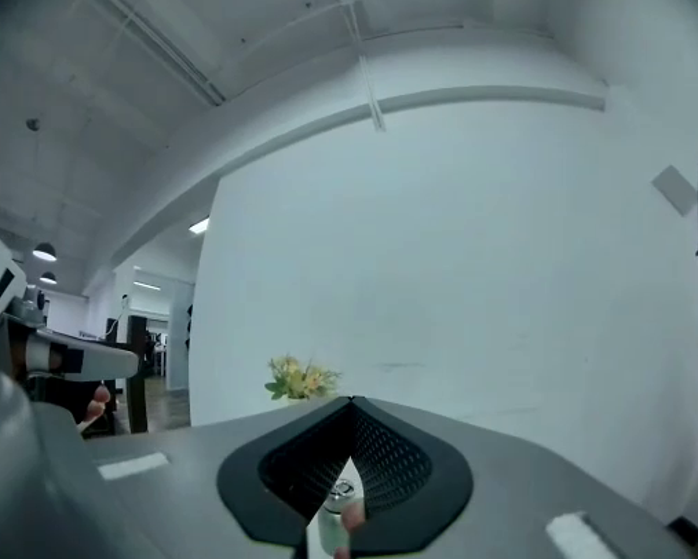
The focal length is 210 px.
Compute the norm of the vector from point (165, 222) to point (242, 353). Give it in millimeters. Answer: 1784 millimeters.
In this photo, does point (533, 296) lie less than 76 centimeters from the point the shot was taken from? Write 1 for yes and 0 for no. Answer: 1
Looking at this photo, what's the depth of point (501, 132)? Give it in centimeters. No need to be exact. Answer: 63 centimeters.
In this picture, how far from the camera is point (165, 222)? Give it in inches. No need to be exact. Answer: 63 inches.
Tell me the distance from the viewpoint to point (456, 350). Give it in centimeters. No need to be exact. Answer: 49 centimeters.
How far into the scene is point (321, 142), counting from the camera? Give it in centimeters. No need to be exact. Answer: 92 centimeters.
